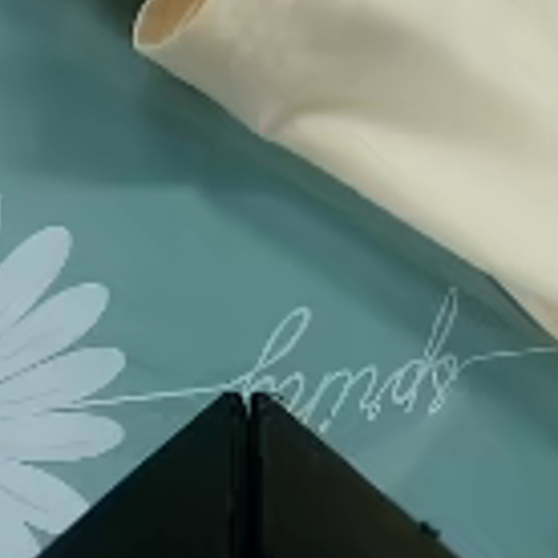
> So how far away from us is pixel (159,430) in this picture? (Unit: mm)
277 mm
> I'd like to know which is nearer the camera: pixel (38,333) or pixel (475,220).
pixel (38,333)
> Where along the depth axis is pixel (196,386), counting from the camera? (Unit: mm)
282 mm
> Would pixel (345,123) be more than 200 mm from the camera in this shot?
yes
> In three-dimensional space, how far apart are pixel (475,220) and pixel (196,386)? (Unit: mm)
103 mm
